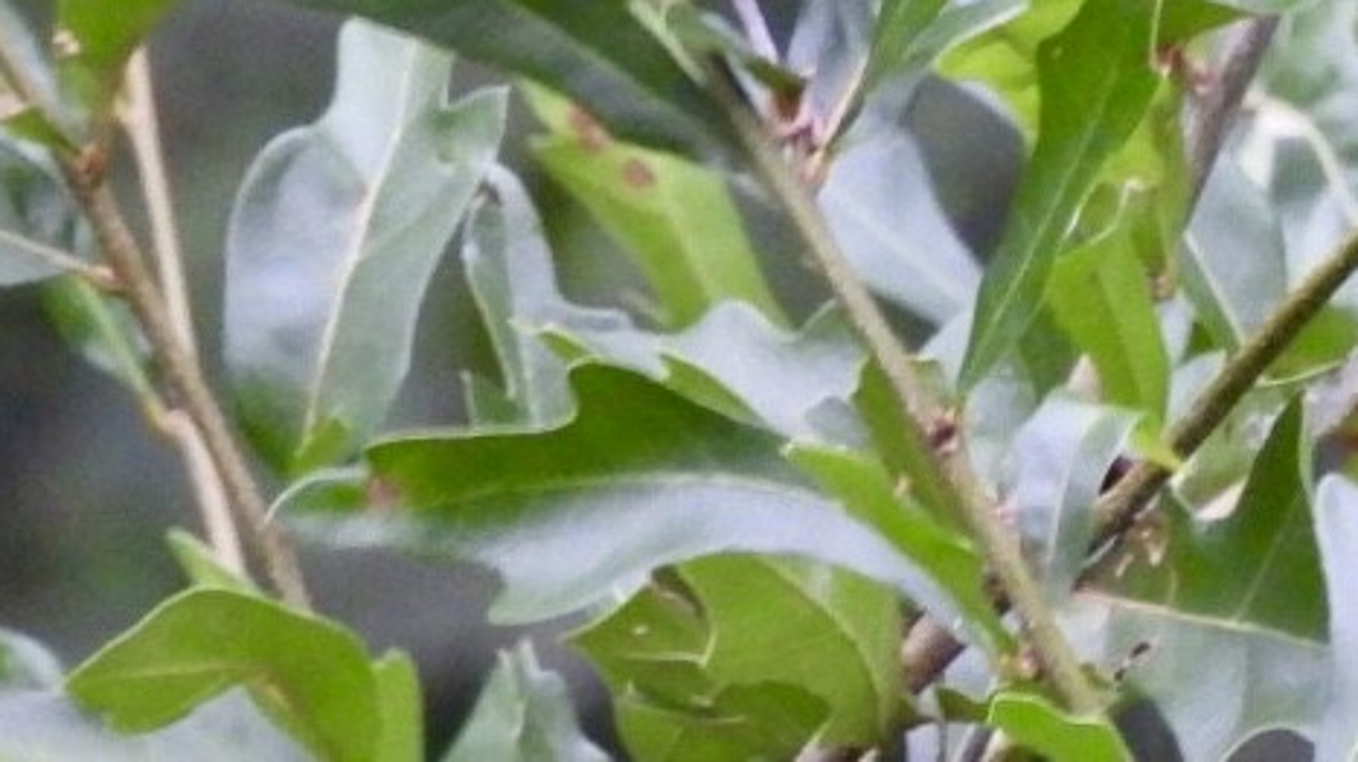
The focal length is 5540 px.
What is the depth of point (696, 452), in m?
0.498
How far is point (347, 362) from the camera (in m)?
0.577
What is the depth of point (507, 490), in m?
0.497
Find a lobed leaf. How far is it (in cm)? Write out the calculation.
Pixel: (350, 245)
Edge pixels: (274, 460), (420, 47)
Size in pixels = sqrt((420 - 274)^2 + (460 - 47)^2) = 438 px
Physical size ≈ 4.6 cm
Distance from the camera = focal length * physical size / size in pixels = 5540 * 4.6 / 438 = 58.2 cm
